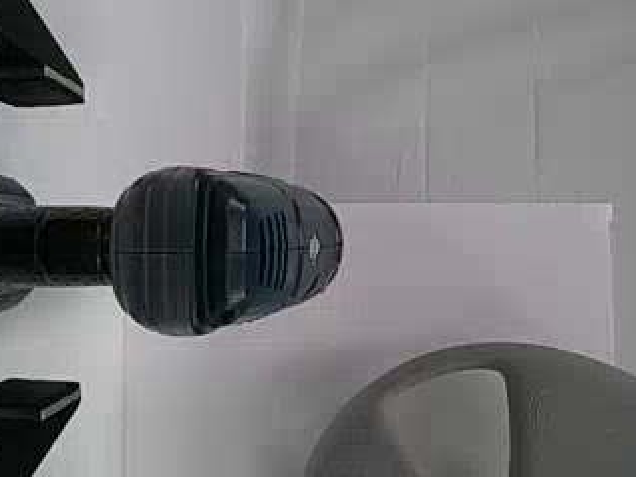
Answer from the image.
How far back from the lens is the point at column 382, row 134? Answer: 37.5 in
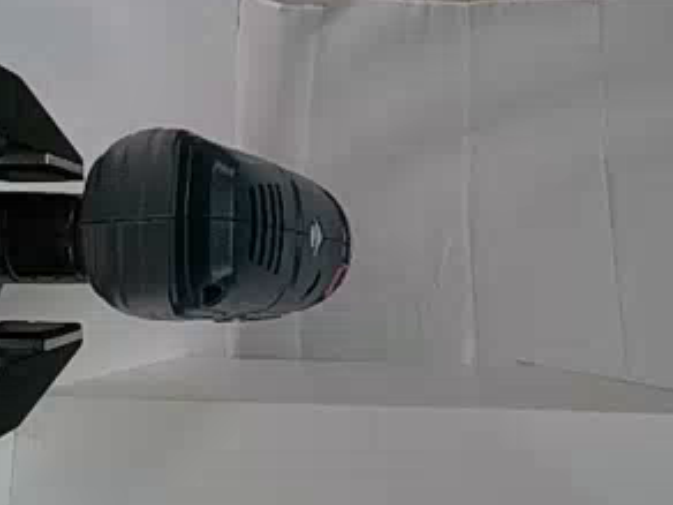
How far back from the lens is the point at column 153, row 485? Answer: 9.8 in
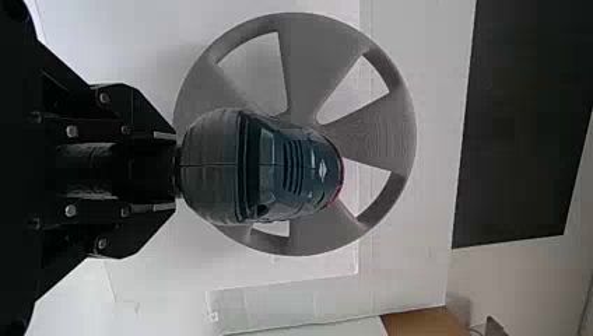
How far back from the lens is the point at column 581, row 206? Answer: 52.4 in
